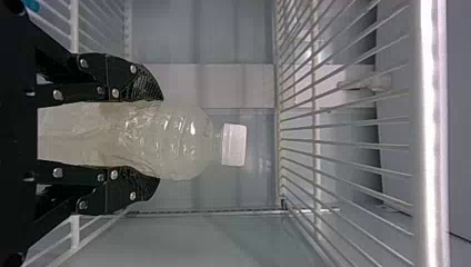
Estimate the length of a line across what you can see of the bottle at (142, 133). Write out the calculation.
Real span: about 4.4 cm
Endpoints: (139, 170), (145, 102)
Span in the image = sqrt((145 - 139)^2 + (170 - 102)^2) = 68 px
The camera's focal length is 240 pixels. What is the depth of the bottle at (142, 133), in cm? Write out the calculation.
Distance from the camera = focal length * real span / span in the image = 240 * 4.4 / 68 = 15.5 cm
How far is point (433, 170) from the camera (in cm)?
12.3
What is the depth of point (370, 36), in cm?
47.5
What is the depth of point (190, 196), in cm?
46.8
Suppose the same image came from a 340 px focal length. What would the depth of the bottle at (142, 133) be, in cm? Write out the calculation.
Distance from the camera = focal length * real span / span in the image = 340 * 4.4 / 68 = 22.0 cm
